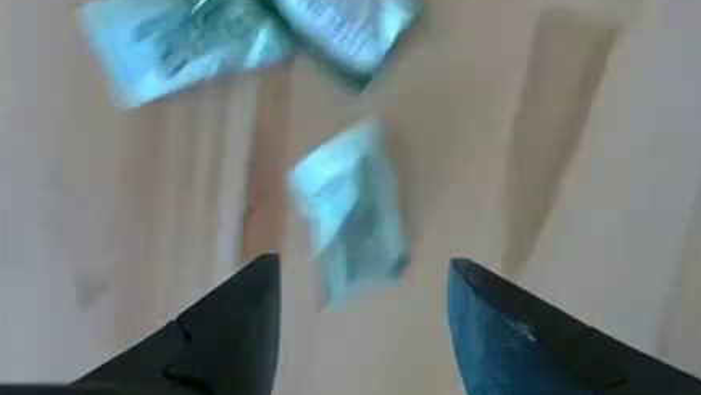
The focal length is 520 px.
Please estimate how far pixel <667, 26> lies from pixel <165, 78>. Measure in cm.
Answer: It's about 18.0 cm.
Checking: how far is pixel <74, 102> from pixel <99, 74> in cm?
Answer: My estimate is 1.2 cm.
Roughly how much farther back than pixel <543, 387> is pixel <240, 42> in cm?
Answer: Just about 9.4 cm.
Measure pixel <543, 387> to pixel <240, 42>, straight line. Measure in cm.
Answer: I get 13.6 cm.
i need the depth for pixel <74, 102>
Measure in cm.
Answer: It's 16.8 cm away.
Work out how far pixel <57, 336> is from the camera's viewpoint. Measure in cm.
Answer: It's about 18.5 cm away.
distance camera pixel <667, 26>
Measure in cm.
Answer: Approximately 19.4 cm.
